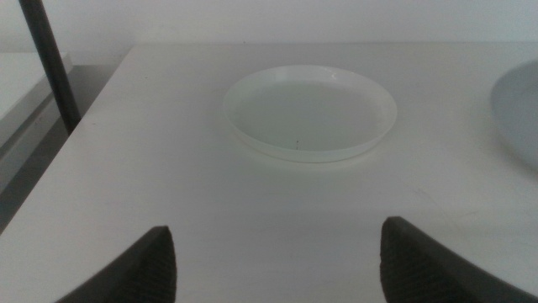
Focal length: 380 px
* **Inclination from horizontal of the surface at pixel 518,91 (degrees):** 2 degrees
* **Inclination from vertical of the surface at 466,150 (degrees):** 90 degrees
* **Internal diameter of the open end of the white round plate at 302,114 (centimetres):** 18cm
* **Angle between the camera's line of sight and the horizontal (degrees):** 36 degrees
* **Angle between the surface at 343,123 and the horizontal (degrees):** 1 degree
